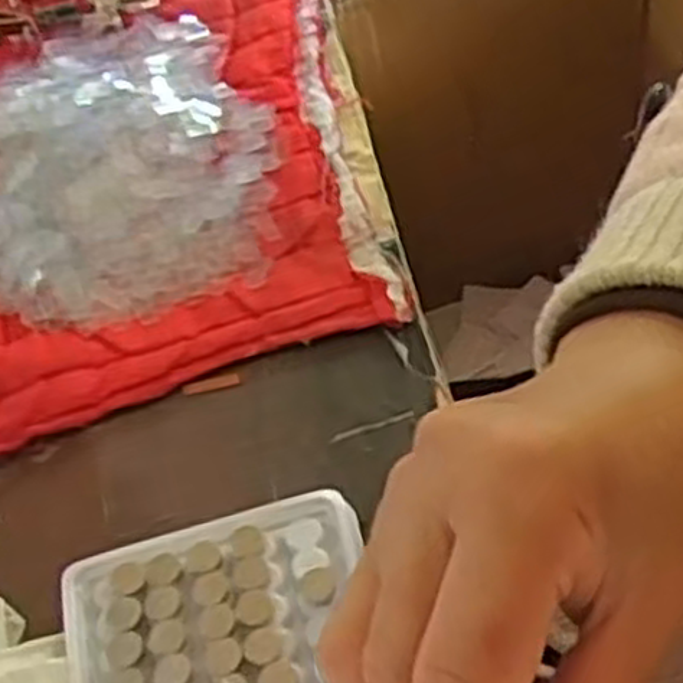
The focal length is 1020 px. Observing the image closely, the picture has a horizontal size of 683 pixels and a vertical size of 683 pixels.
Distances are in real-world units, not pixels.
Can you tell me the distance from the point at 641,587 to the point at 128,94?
0.36 metres

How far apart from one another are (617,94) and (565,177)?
0.357 feet

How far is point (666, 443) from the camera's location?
21.4 centimetres

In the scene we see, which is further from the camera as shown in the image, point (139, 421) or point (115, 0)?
point (115, 0)

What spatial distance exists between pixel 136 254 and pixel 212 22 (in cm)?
15.4

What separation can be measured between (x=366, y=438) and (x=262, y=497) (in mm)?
43

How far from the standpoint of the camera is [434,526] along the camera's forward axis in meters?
0.20

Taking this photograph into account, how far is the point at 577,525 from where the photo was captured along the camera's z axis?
0.628 ft

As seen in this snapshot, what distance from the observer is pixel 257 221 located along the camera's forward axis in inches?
17.52

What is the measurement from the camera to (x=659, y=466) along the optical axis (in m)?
0.21

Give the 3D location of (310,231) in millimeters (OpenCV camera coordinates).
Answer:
(-12, -47, 438)

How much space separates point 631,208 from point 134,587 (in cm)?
19.7

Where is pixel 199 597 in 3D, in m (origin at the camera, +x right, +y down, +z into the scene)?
(-0.044, 0.081, 0.326)

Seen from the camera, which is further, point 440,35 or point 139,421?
point 440,35

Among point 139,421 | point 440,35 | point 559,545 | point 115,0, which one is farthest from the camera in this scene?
point 440,35

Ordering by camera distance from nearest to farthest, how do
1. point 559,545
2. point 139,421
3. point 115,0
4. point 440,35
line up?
point 559,545, point 139,421, point 115,0, point 440,35

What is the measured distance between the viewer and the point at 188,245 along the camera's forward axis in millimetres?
441

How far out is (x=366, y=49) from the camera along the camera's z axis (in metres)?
0.92

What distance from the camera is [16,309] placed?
0.43m

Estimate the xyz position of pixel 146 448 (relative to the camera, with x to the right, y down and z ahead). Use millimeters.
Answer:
(-72, 40, 391)

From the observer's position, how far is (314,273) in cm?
42.1

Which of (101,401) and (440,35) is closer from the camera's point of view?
(101,401)

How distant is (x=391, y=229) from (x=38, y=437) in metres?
0.16
